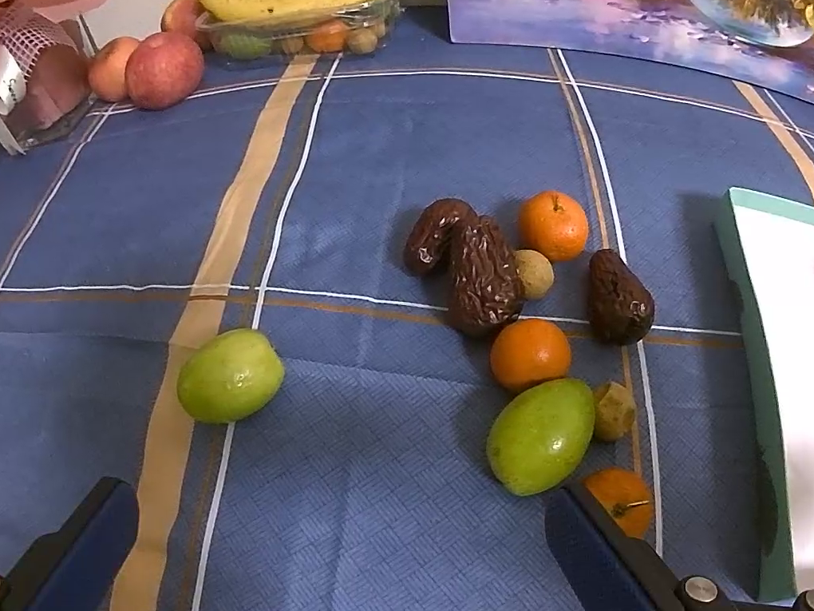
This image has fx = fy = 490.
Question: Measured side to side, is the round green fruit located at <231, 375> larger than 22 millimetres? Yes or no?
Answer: yes

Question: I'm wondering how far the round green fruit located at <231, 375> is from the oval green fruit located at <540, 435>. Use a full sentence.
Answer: Taking depth into account, the oval green fruit located at <540, 435> and the round green fruit located at <231, 375> are 130 millimetres apart.

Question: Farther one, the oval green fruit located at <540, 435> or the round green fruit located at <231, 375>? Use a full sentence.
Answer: Of the oval green fruit located at <540, 435> and the round green fruit located at <231, 375>, the one with the larger depth is the round green fruit.

